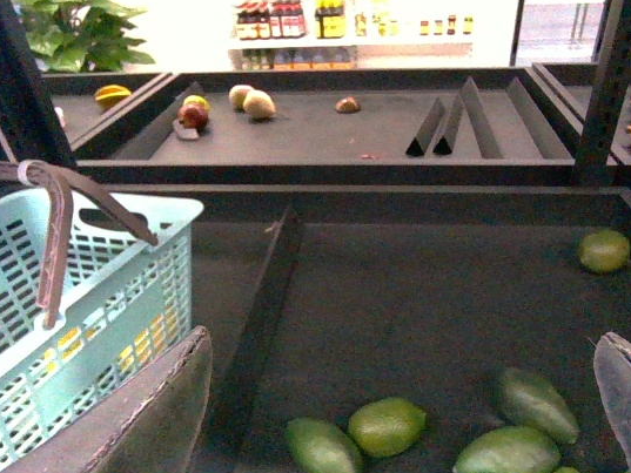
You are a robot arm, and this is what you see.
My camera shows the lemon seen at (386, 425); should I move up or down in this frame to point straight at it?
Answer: down
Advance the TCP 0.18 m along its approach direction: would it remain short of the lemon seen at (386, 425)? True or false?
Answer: true
